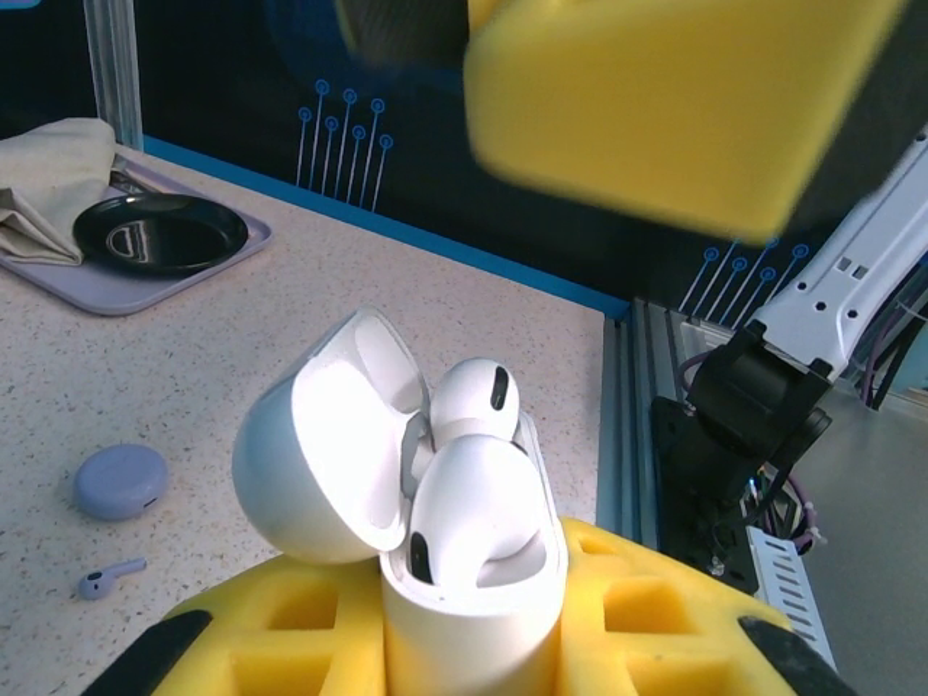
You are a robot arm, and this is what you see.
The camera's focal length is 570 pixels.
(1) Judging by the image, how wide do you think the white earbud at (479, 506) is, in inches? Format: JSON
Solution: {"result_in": 0.6}
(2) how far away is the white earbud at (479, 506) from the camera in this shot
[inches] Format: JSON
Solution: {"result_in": 2.5}
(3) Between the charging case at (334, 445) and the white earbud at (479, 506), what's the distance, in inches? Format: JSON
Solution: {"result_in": 0.7}
